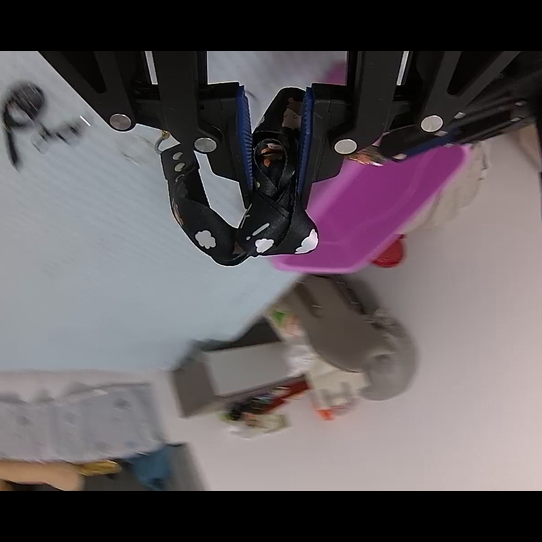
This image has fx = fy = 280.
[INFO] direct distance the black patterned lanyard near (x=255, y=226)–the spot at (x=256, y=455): 151.6 centimeters
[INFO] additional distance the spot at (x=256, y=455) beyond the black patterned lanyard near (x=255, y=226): 113.3 centimeters
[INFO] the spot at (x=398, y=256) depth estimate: 130.7 centimeters
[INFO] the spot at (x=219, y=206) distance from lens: 54.8 centimeters
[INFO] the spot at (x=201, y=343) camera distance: 111.8 centimeters
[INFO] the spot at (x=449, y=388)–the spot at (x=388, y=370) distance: 41.0 centimeters
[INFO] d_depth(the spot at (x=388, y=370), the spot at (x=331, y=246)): 59.6 centimeters
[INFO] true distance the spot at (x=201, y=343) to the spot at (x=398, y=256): 102.8 centimeters
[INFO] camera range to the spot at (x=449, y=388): 115.8 centimeters
